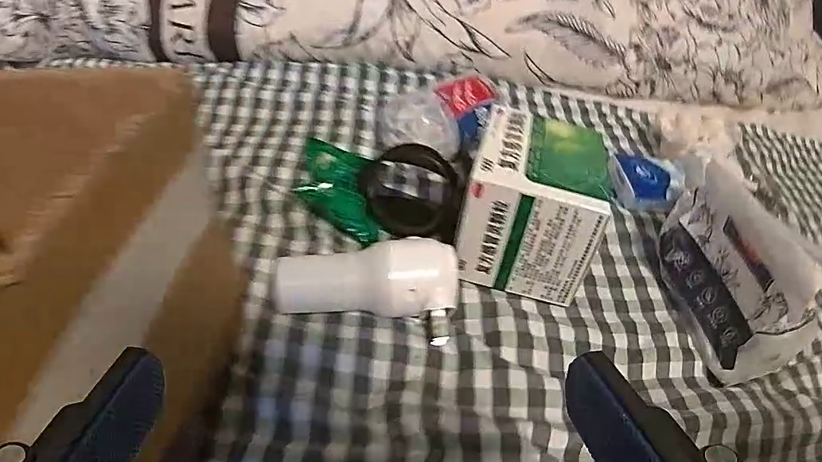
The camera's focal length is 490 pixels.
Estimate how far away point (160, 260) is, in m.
0.157
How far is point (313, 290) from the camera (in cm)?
25.7
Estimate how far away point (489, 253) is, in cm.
26.9
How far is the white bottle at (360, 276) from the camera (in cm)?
26.2
